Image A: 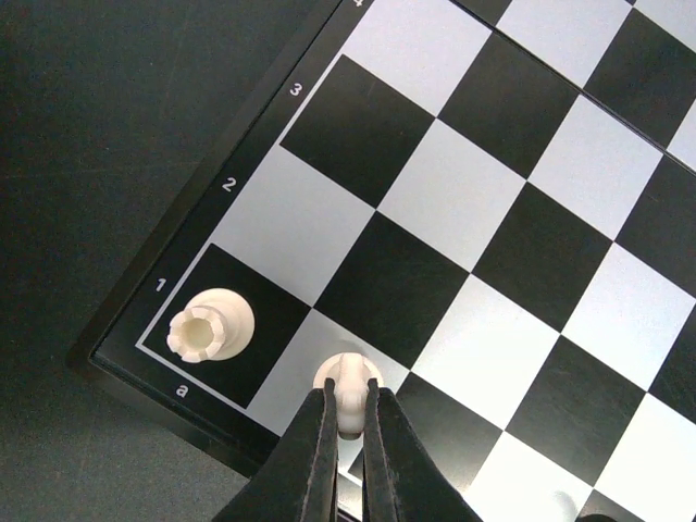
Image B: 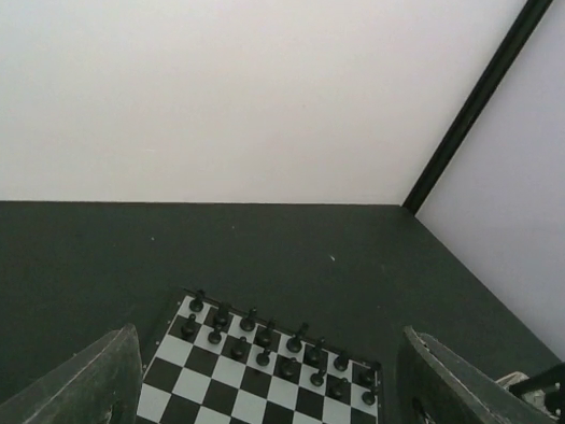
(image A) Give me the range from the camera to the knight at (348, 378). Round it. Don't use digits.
nine centimetres
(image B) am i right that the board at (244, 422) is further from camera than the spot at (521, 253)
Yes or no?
no
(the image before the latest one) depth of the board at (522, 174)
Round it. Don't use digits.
twelve centimetres
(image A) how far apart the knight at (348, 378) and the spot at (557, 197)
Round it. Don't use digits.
eight centimetres
